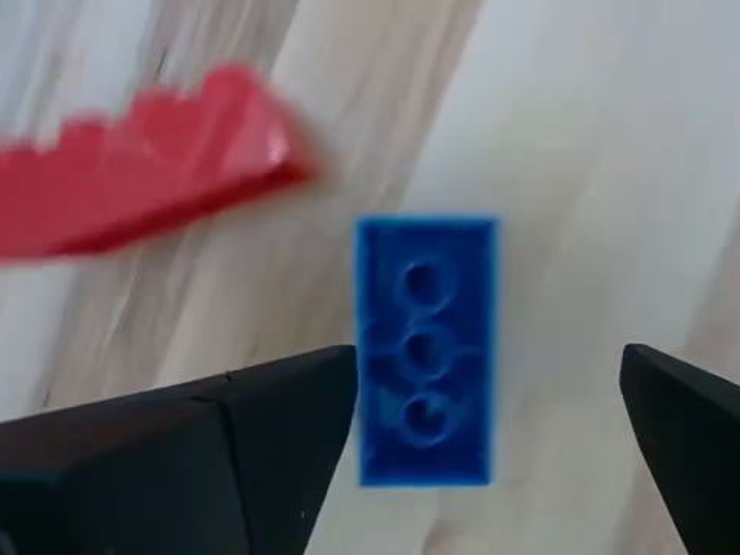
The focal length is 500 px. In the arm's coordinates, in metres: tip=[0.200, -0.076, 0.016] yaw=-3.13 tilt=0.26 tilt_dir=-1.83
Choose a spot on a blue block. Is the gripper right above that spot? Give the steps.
Blue block: pixel (435, 353)
Spot straight below the gripper: (484, 362)
Gap right in the picture ≈ -0.012 m
Gap up in the picture ≈ 0.002 m
Picture right, in the arm's axes = (cos(yaw), sin(yaw)) = (cos(-3.13), sin(-3.13)) = (-1.000, -0.012)
Picture up, in the arm's axes = (-sin(yaw), cos(yaw)) = (0.012, -1.000)
Move = gap right * picture right + gap up * picture up = -0.012 * (-1.000, -0.012) + 0.002 * (0.012, -1.000) = (0.012, -0.002) m
Goal = tip + move = (0.200, -0.076) + (0.012, -0.002) = (0.212, -0.078) m
Distance to move = sqrt(0.012^2 + (-0.002)^2) = 0.012 m
Lined up (within 0.02 m)? 0.012 < 0.02, so yes
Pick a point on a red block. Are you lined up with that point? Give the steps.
Red block: pixel (137, 174)
Spot straight below the gripper: (484, 362)
Gap right in the picture ≈ -0.077 m
Gap up in the picture ≈ 0.043 m
Picture right, in the arm's axes = (cos(yaw), sin(yaw)) = (cos(-3.13), sin(-3.13)) = (-1.000, -0.012)
Picture up, in the arm's axes = (-sin(yaw), cos(yaw)) = (0.012, -1.000)
Move = gap right * picture right + gap up * picture up = -0.077 * (-1.000, -0.012) + 0.043 * (0.012, -1.000) = (0.078, -0.042) m
Goal = tip + move = (0.200, -0.076) + (0.078, -0.042) = (0.278, -0.118) m
Distance to move = sqrt(0.078^2 + (-0.042)^2) = 0.089 m
Lined up (within 0.02 m)? 0.089 >= 0.02, so no
